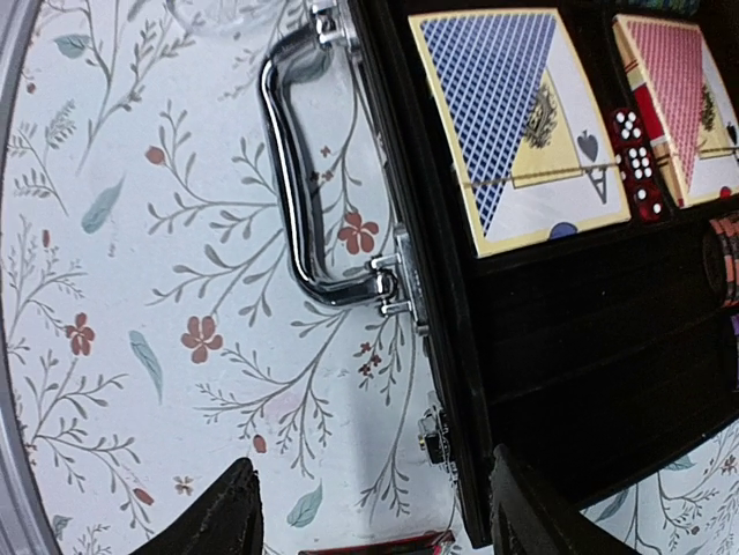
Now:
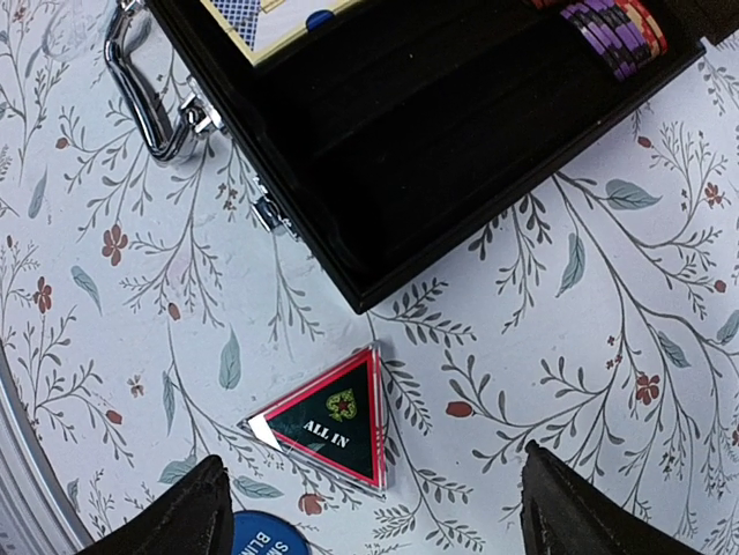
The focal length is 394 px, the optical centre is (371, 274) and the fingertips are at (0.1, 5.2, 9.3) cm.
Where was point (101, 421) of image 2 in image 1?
[124, 492]
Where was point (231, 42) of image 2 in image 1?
[463, 207]
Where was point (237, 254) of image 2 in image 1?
[355, 423]
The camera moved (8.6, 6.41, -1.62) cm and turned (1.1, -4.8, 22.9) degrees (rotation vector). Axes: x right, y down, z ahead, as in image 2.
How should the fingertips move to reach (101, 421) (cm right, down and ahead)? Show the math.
Same point in image 1: (124, 492)
Lens distortion: too large to triangulate
Depth ≈ 16.3 cm
Right of the camera ≈ -14.2 cm
Down from the camera ≈ 7.7 cm
Offset = (right, down, depth) - fingertips = (-14.2, 7.7, 16.3) - (0.1, 5.2, 9.3) = (-14.3, 2.5, 7.0) cm
Between the fingers? no
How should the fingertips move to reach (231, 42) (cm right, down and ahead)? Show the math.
Same point in image 1: (463, 207)
Lens distortion: too large to triangulate
Depth ≈ 13.6 cm
Right of the camera ≈ -5.8 cm
Down from the camera ≈ -9.6 cm
Offset = (right, down, depth) - fingertips = (-5.8, -9.6, 13.6) - (0.1, 5.2, 9.3) = (-5.9, -14.8, 4.3) cm
Between the fingers? no
